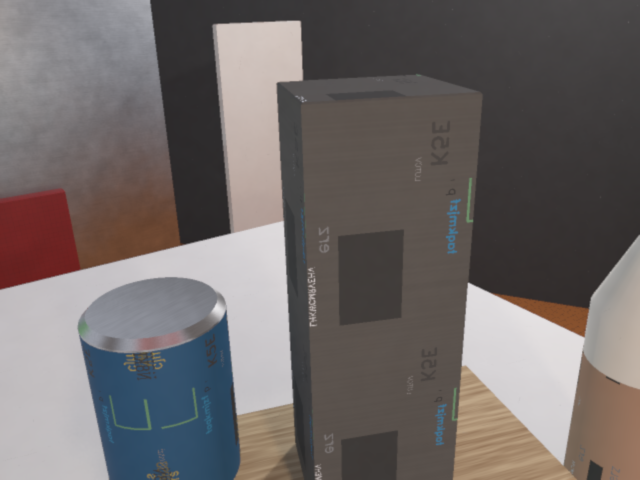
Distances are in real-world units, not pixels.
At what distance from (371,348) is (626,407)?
20.4cm

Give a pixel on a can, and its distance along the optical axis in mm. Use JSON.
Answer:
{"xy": [162, 380], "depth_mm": 275}

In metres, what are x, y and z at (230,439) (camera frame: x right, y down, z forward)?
(-0.049, 0.109, 0.318)

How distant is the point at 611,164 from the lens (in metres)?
2.21

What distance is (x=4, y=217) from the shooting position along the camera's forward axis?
1.67 metres

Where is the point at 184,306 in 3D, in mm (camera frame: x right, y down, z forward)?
(-69, 34, 298)

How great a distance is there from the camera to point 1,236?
5.527 ft

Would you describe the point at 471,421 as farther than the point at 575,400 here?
No

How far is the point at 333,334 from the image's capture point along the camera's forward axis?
0.842 ft

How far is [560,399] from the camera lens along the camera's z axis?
58.5cm

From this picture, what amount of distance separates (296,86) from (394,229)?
78mm

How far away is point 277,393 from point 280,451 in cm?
25.5

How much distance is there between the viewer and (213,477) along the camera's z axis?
310mm

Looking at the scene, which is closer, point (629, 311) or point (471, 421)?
point (629, 311)

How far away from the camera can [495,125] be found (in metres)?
2.34

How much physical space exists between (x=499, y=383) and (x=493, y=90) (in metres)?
1.90

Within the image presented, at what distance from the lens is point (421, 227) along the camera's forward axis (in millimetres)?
246

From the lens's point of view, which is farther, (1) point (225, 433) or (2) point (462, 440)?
(2) point (462, 440)
